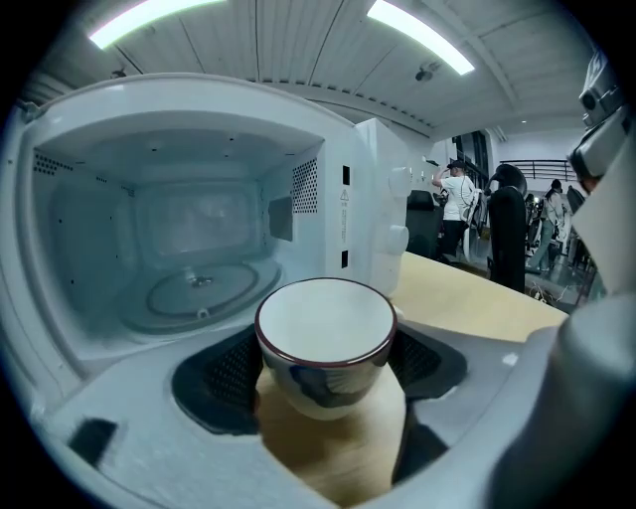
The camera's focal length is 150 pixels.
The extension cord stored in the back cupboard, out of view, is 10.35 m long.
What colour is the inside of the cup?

The inside of the cup is white.

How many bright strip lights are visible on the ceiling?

Two strip lights

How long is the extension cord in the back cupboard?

The extension cord is 10.35 m long.

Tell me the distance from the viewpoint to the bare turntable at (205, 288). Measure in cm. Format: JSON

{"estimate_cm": 17.0}

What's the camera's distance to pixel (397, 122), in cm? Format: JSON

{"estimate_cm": 206.4}

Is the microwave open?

Yes, the microwave is open.

